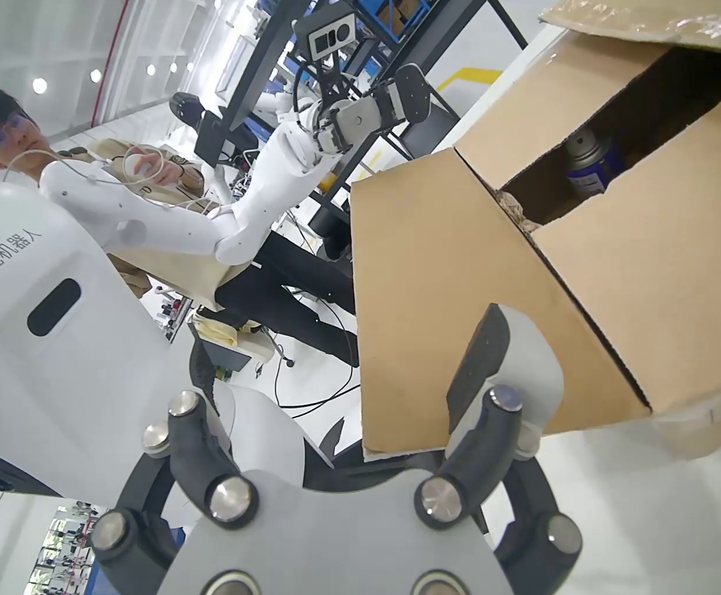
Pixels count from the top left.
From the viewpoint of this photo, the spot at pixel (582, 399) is 12.5cm away.
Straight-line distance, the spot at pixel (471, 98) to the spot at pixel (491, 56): 41.0cm.
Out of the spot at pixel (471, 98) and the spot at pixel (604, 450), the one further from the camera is the spot at pixel (471, 98).
